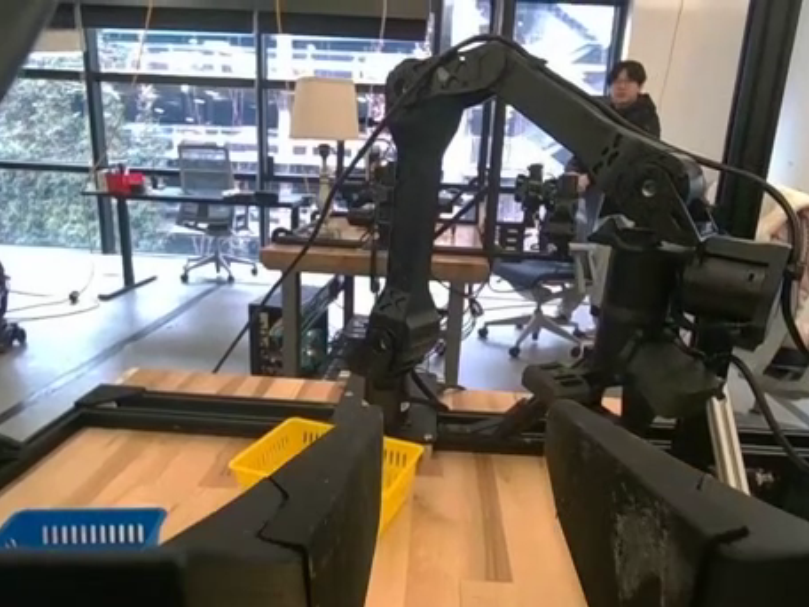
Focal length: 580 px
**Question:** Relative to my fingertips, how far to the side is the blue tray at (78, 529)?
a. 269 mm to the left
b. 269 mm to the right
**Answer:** a.

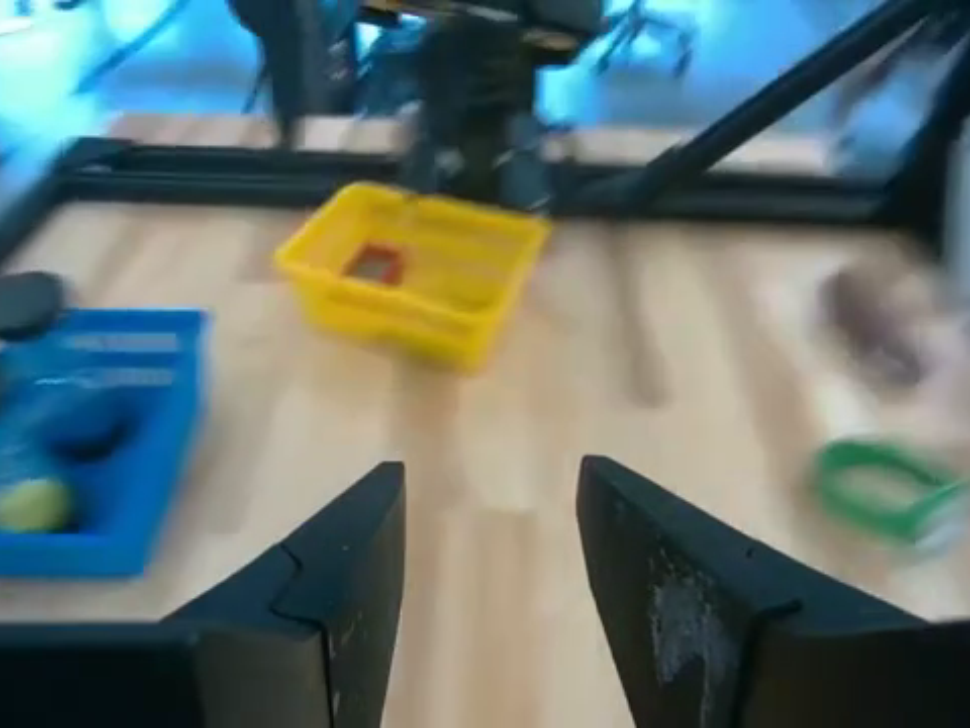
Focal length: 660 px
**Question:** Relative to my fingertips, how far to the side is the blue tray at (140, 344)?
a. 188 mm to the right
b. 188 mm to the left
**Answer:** b.

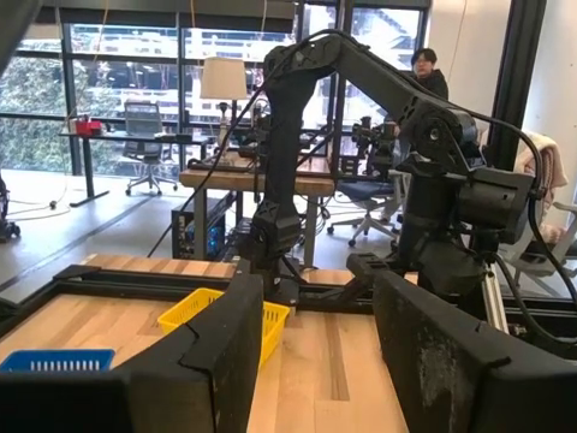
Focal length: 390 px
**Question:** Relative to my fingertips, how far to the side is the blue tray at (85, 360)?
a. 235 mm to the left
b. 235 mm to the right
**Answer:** a.

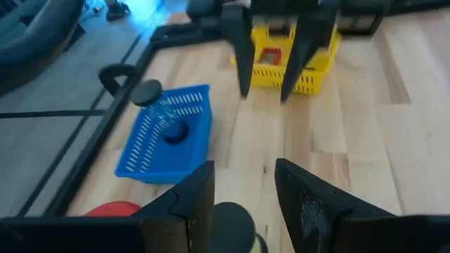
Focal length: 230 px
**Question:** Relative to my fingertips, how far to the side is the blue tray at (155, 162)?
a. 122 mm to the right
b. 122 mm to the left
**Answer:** b.

